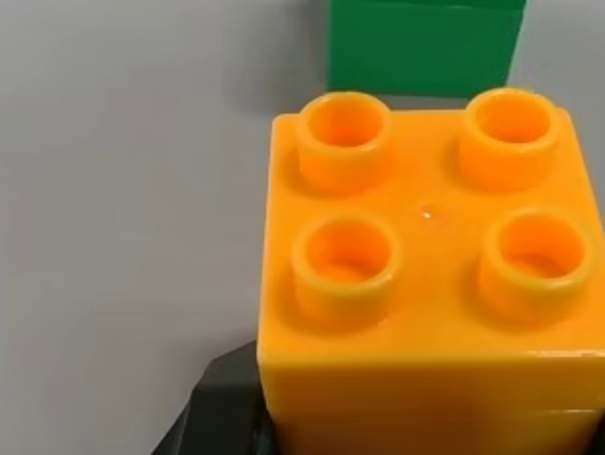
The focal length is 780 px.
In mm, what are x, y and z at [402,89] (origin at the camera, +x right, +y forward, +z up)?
(17, 134, 23)

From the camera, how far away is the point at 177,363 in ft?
0.305

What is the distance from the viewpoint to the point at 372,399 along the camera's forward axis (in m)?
0.070

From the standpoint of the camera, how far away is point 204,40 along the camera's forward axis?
0.140m

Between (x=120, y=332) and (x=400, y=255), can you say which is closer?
(x=400, y=255)

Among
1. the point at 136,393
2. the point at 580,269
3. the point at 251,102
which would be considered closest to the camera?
the point at 580,269

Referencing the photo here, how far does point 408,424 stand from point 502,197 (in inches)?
0.97

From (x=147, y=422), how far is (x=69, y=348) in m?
0.018

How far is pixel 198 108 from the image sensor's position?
0.129 meters

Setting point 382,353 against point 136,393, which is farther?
point 136,393

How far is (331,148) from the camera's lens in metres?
0.078

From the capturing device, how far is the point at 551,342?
66 mm

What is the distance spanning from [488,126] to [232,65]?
2.51 inches

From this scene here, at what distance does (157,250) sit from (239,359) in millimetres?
29

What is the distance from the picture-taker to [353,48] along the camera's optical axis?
0.422ft

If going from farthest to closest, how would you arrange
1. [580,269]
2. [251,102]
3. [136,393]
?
1. [251,102]
2. [136,393]
3. [580,269]

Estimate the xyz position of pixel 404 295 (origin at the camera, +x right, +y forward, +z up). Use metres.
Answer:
(0.009, 0.071, -0.006)

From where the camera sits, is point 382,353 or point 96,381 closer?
point 382,353

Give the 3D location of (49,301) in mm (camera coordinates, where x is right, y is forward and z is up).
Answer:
(-33, 104, -10)

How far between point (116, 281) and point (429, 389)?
53mm

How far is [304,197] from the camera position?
0.080 meters

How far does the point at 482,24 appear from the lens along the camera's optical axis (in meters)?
0.123
